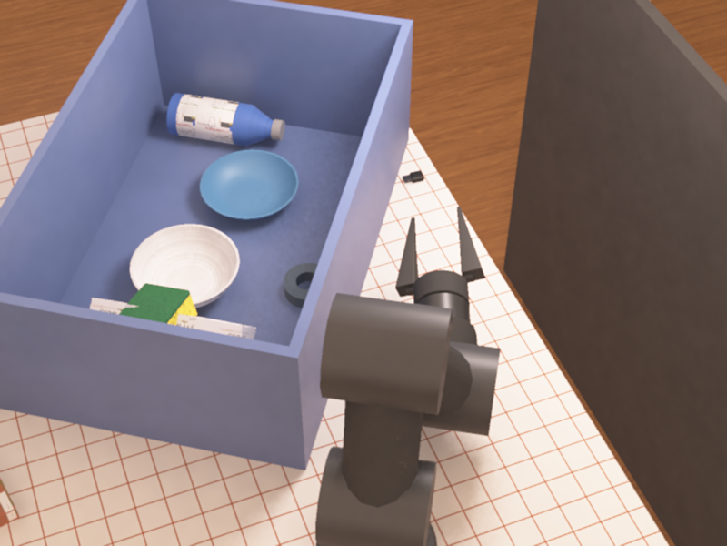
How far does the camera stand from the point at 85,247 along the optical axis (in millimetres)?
1641

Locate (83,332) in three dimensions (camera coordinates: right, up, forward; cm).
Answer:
(-30.9, -6.6, 131.0)

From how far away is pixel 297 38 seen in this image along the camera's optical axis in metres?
1.69

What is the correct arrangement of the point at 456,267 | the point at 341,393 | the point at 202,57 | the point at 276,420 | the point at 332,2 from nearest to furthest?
1. the point at 341,393
2. the point at 276,420
3. the point at 456,267
4. the point at 202,57
5. the point at 332,2

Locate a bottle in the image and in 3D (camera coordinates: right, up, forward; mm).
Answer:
(220,120), at (-211, 224, 1749)

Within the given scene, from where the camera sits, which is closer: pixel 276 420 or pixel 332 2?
pixel 276 420

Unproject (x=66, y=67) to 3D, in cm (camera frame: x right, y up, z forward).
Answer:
(-76.4, 52.8, 306.0)

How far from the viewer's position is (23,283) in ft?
4.81

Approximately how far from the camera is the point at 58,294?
157.7 cm

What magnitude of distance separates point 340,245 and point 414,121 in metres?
1.58

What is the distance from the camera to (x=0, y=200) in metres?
1.72

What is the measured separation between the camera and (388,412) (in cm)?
112.8

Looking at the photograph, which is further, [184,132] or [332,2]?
[332,2]

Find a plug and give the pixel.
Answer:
(413, 176)

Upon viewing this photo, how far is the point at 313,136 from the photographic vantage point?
180.5 centimetres

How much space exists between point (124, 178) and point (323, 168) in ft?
0.95

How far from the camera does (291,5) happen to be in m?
1.66

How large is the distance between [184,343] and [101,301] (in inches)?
8.97

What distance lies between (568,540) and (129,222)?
755mm
